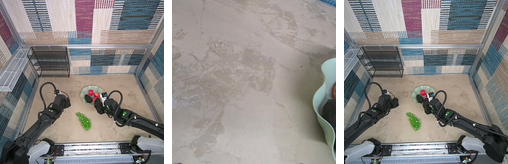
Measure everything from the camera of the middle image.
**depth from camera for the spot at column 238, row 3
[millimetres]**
362 millimetres

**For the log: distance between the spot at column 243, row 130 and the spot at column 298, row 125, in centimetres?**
10.6 centimetres

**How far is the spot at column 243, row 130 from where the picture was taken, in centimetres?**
25.5 centimetres

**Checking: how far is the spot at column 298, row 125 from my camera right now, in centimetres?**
29.3 centimetres

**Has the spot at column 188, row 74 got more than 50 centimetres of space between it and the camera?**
no

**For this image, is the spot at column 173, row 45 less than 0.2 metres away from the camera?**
no

